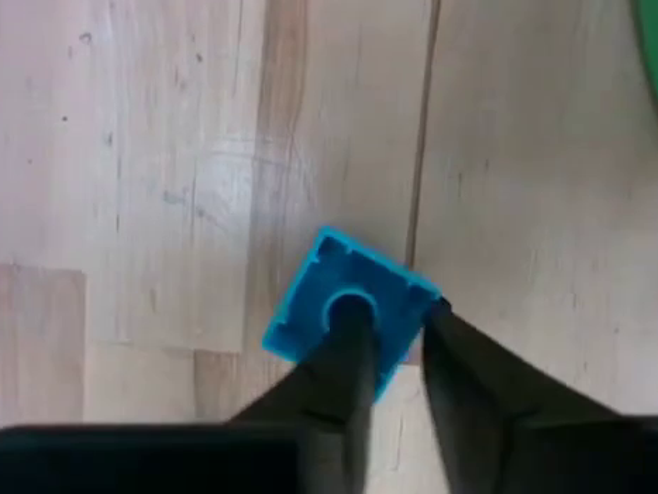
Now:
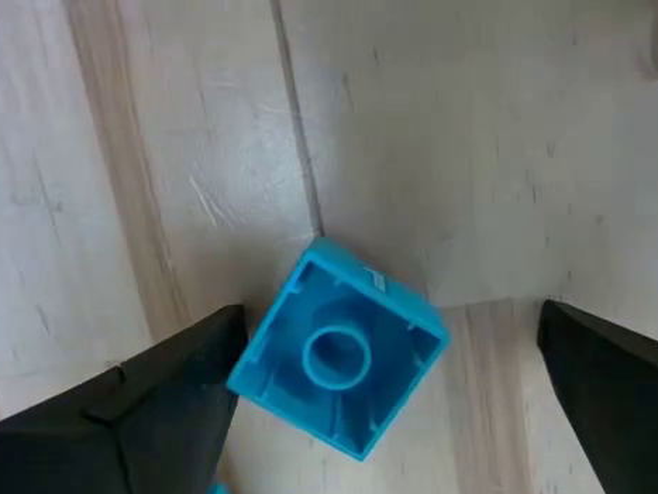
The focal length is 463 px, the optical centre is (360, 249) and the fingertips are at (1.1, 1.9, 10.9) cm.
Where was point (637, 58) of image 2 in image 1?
out of view
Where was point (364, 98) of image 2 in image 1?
[470, 193]
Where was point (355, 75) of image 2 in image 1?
[468, 176]
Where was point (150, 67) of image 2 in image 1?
[314, 124]
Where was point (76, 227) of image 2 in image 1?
[210, 233]
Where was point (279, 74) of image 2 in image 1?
[412, 161]
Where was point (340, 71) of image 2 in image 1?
[457, 169]
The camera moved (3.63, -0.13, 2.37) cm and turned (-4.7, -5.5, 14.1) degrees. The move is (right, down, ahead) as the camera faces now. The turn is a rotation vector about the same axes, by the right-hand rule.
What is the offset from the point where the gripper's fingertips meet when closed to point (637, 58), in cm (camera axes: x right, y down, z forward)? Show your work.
Same point in image 1: out of view, so can't triangulate
Depth ≈ 9.9 cm
Right of the camera = (x - centre x) * depth / focal length = (637 - 360) * 9.9 / 463 = 5.9 cm
Down from the camera = (y - centre y) * depth / focal length = (58 - 249) * 9.9 / 463 = -4.1 cm
From the fingertips = (right, down, depth) - fingertips = (5.9, -4.1, 9.9) - (1.1, 1.9, 10.9) = (4.8, -6.0, -1.0) cm
Would closing now pinch that exact spot? no
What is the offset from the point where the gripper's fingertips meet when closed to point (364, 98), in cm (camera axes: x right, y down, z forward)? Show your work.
Same point in image 1: (470, 193)
Lens distortion: small
Without the rotation = (470, 193) rotated by (4.7, 5.5, -14.1) degrees = (497, 120)
Parallax in x = 497 - 364 = 133 px
Pixels from centre = 497 - 360 = 137 px
Depth = (focal length * move right - pixels from centre * move ahead) / parallax = (463 * 3.63 - 137 * 2.37) / 133 = (1680.69 - 324.69) / 133 = 1356 / 133 = 10.2 cm
Right of the camera = (x - centre x) * depth / focal length = (364 - 360) * 10.2 / 463 = 0.1 cm
Down from the camera = (y - centre y) * depth / focal length = (98 - 249) * 10.2 / 463 = -3.3 cm
From the fingertips = (right, down, depth) - fingertips = (0.1, -3.3, 10.2) - (1.1, 1.9, 10.9) = (-1.0, -5.2, -0.7) cm
Would closing now pinch that exact spot? no
